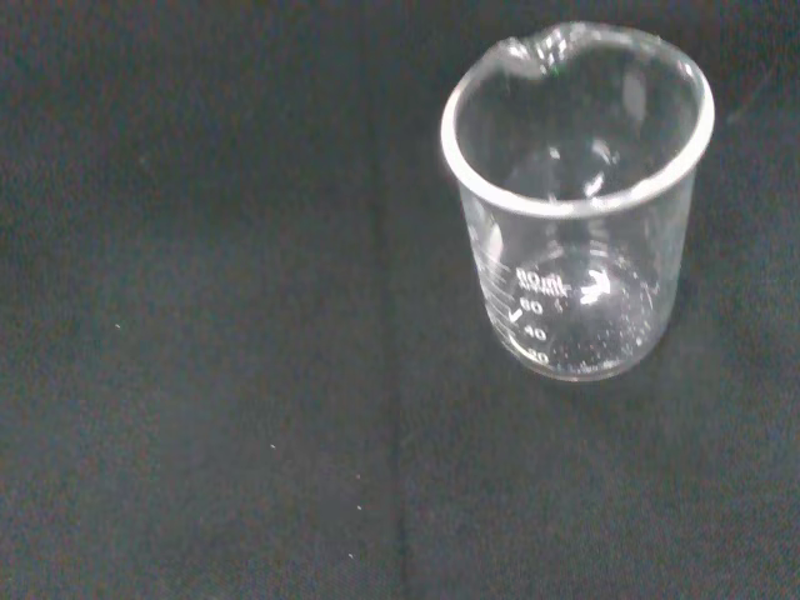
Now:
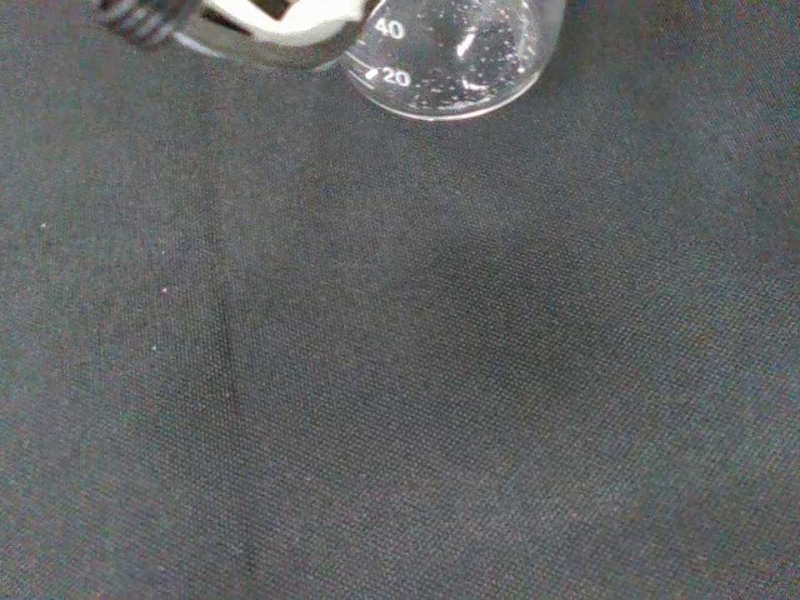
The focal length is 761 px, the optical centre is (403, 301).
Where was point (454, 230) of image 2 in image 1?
[585, 484]
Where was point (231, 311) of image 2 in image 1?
[405, 538]
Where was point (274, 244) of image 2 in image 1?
[439, 481]
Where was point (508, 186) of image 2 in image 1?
[631, 448]
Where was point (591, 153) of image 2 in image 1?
[703, 424]
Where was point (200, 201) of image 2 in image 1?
[384, 438]
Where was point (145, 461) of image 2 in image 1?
out of view
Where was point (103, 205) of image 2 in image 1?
[311, 435]
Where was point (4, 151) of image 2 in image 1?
[240, 383]
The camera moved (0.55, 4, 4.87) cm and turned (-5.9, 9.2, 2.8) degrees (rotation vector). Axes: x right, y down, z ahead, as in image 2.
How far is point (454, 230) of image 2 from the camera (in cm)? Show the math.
In image 1: (585, 484)
Lens distortion: small
Corrected for the turn = (585, 484) rotated by (5.9, -9.2, -2.8) degrees = (464, 393)
Parallax in y = 393 - 230 = 163 px
Pixels from centre = 393 - 301 = 92 px
Depth = (focal length * move down - pixels from centre * move ahead) / parallax = (761 * 4 - 92 * 4.87) / 163 = (3044 - 448.04) / 163 = 2595.96 / 163 = 15.9 cm
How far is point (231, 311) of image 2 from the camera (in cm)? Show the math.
In image 1: (405, 538)
Lens distortion: small
Corrected for the turn = (405, 538) rotated by (5.9, -9.2, -2.8) degrees = (293, 459)
Parallax in y = 459 - 311 = 148 px
Pixels from centre = 459 - 301 = 158 px
Depth = (focal length * move down - pixels from centre * move ahead) / parallax = (761 * 4 - 158 * 4.87) / 148 = (3044 - 769.46) / 148 = 2274.54 / 148 = 15.4 cm
